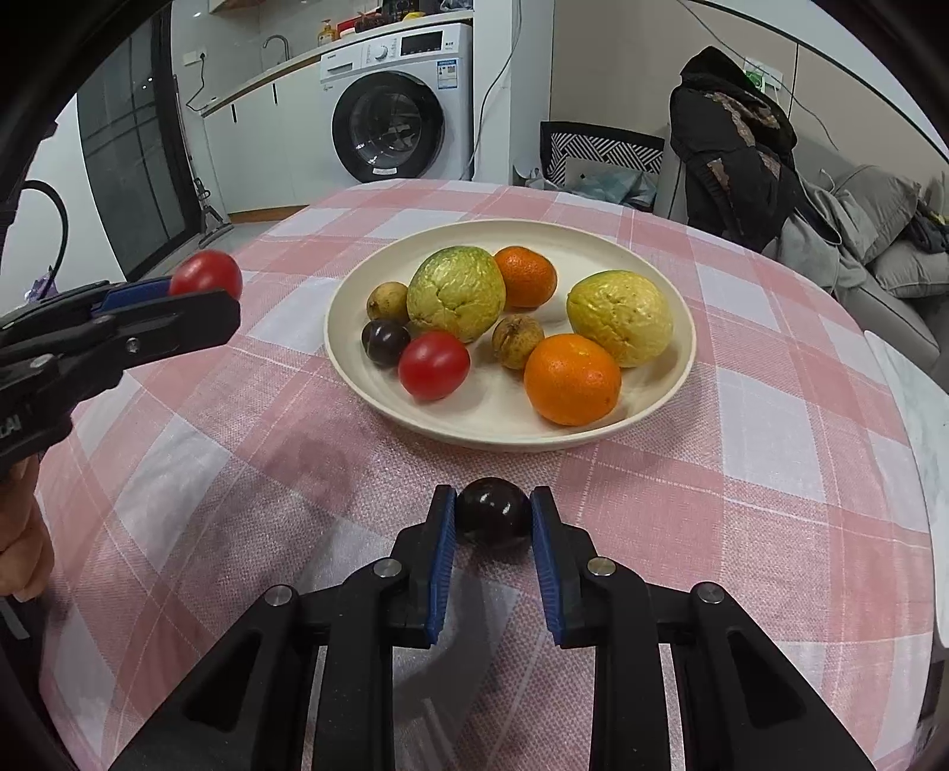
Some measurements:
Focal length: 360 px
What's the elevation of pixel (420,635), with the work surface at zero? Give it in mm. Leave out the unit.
46
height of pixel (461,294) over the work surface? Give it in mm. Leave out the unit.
40
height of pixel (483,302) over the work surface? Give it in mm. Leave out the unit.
35
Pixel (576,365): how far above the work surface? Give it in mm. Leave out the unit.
33
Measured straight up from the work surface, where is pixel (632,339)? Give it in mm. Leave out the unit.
32
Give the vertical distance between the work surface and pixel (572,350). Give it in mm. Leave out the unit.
34
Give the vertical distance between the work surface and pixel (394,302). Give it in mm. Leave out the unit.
27
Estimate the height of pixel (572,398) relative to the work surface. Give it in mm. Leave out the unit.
25
